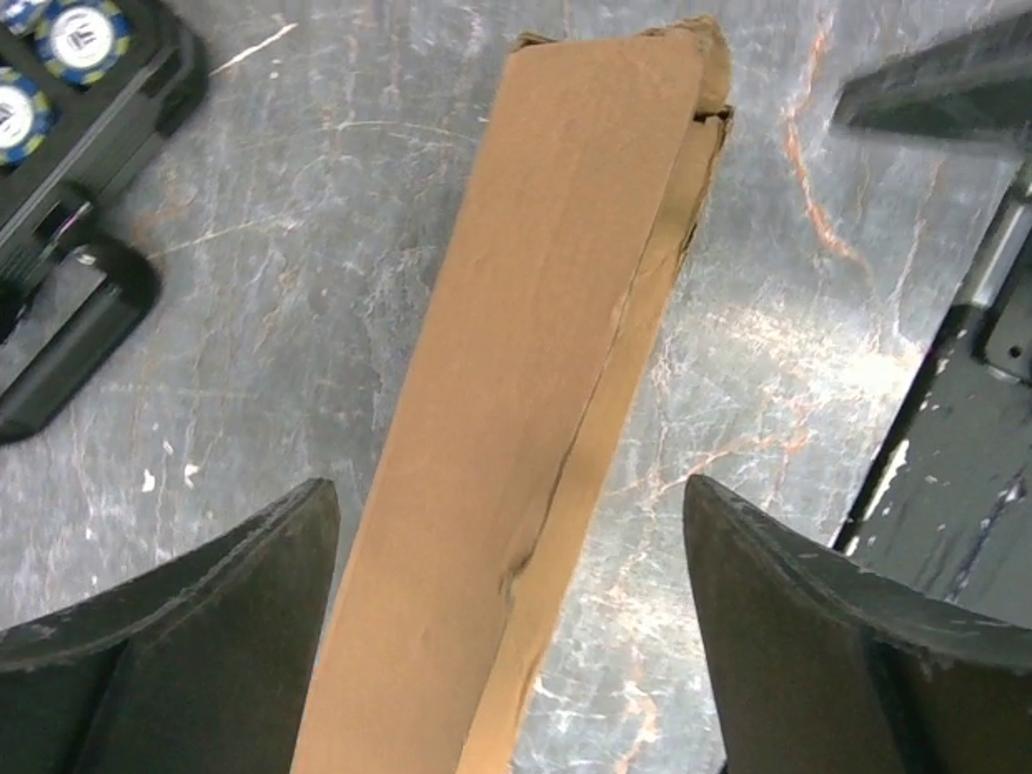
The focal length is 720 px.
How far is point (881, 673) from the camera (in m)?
0.069
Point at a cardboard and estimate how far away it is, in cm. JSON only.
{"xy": [606, 129], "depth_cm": 16.7}
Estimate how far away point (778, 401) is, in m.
0.374
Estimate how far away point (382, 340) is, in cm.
38.0
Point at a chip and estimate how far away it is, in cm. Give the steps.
Location: (22, 117)
Endpoints: (19, 74), (19, 162)
Size in pixels = 162 - 74 = 88 px
Actual size: about 3.9 cm
Distance = focal length * actual size / size in pixels = 720 * 3.9 / 88 = 31.9 cm
